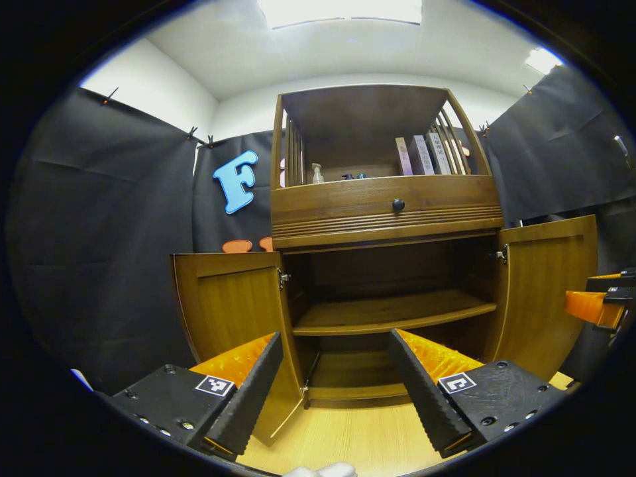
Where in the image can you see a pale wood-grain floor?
(354, 437)

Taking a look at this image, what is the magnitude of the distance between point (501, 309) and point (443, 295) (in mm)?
231

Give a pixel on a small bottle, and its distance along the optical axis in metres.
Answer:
(317, 174), 0.757 metres

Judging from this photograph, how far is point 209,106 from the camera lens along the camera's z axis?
53.86 inches

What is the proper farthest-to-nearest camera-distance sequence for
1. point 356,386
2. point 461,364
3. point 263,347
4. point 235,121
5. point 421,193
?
point 235,121 > point 356,386 > point 421,193 > point 263,347 > point 461,364

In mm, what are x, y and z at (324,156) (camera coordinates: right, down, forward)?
(23, -376, 794)

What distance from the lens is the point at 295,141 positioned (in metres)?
0.656

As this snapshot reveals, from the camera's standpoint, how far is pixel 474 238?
0.492 meters

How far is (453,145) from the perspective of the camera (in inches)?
20.38

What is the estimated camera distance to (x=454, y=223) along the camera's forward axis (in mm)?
374

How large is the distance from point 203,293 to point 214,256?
58 mm

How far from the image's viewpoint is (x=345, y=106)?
55.8 cm

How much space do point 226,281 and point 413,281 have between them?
0.648 meters

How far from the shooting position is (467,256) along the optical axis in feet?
1.787

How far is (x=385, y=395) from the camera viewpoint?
39.2 cm

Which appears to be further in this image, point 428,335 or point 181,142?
point 181,142

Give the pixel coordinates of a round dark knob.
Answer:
[398, 205]

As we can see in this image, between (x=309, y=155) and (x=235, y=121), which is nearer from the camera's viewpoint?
(x=309, y=155)

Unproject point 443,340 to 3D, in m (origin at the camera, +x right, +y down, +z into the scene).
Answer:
(0.503, 0.479, 0.661)

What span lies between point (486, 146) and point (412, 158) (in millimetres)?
778
